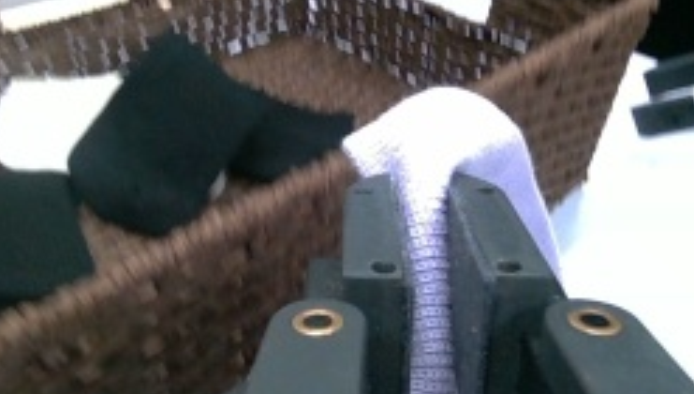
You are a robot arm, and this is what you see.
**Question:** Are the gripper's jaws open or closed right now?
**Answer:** The gripper's jaws are closed around a pale piece of fabric.

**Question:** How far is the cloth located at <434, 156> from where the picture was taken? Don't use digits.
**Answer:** Eleven centimetres.

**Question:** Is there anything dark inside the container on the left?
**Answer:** Yes, dark fabric items.

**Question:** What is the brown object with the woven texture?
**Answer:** It is a rectangular woven basket.

